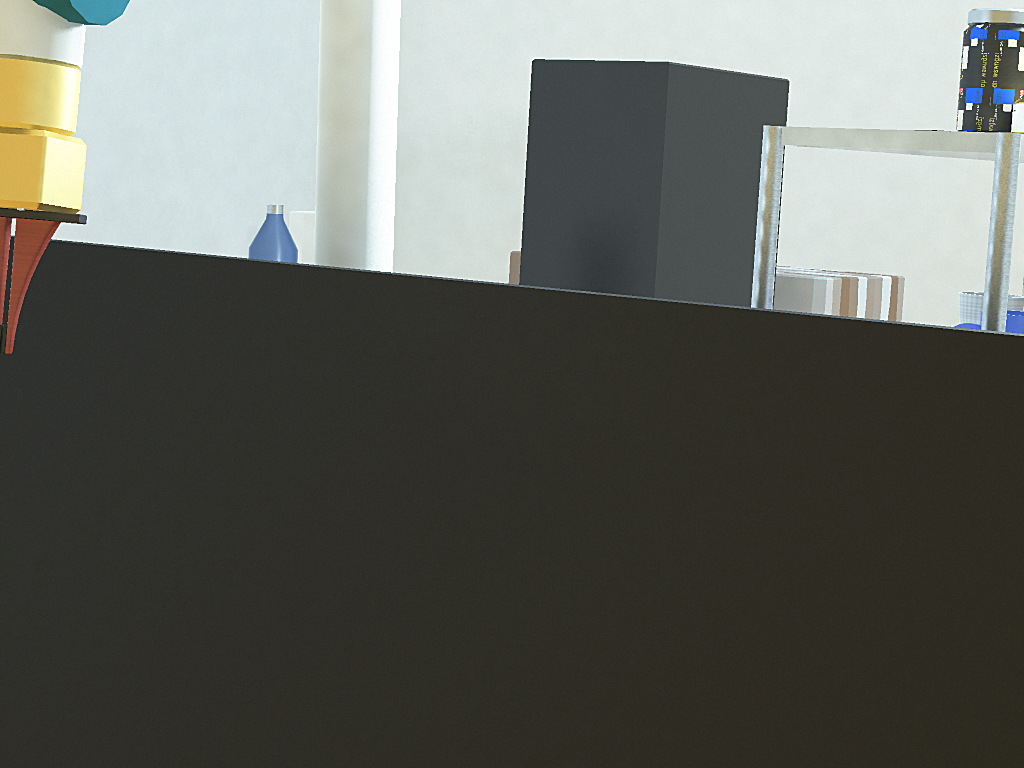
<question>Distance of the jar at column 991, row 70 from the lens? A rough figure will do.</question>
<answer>1.9 m</answer>
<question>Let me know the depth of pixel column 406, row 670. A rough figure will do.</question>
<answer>1.5 m</answer>
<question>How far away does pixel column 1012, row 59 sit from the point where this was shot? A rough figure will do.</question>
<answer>1.9 m</answer>
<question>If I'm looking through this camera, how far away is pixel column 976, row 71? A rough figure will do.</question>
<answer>1.9 m</answer>
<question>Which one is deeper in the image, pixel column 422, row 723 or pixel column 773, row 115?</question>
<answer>Pixel column 773, row 115</answer>
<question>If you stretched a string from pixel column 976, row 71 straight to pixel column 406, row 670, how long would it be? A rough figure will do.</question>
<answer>0.8 m</answer>
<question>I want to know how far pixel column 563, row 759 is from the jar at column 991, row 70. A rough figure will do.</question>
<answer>0.8 m</answer>
